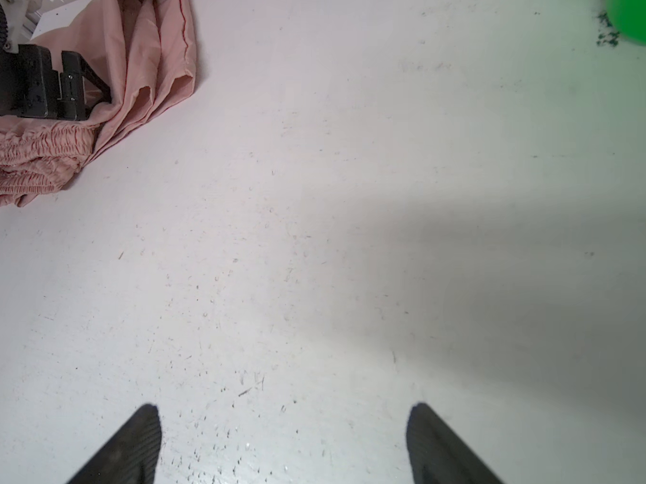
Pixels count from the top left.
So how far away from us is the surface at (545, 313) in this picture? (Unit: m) about 0.197 m
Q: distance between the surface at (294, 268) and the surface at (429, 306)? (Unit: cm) about 9.7 cm
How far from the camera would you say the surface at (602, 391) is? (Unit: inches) about 7.1 in
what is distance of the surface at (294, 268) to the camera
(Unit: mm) about 247 mm
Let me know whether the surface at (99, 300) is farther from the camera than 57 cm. no
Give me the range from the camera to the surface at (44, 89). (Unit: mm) about 297 mm
